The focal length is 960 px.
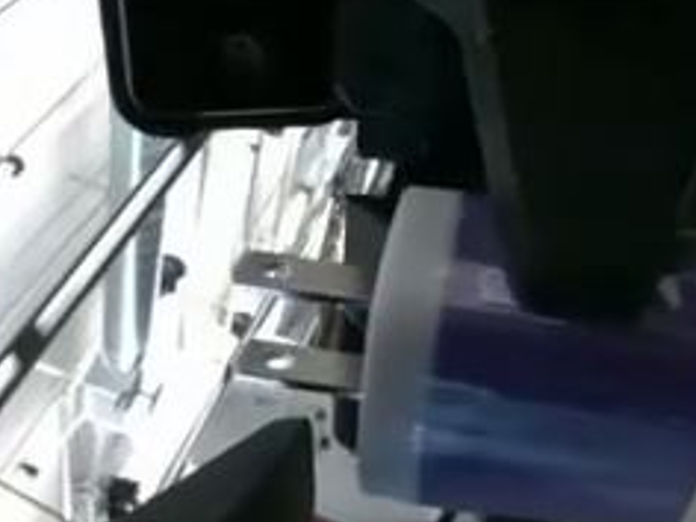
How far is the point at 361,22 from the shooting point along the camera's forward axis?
168 mm

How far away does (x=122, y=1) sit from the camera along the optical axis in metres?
0.168

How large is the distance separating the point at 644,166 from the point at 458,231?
1.9 centimetres

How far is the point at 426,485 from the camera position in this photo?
0.307ft

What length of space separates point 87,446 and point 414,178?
16.422ft

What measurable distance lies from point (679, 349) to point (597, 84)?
29 mm

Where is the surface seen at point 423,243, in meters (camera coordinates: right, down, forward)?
(0.007, -0.002, 0.091)

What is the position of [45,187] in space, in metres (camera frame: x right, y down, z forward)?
(-1.302, -0.319, 4.332)

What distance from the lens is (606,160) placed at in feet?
0.292

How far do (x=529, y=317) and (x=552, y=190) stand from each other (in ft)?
0.039

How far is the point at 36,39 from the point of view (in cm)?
395.9

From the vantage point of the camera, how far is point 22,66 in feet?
12.905

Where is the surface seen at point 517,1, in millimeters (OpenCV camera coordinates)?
(19, -29, 105)

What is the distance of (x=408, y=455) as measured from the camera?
0.302 feet

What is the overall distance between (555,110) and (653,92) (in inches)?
0.42

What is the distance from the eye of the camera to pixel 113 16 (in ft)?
0.556

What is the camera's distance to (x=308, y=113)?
182 mm

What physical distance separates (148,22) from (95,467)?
500.6 cm
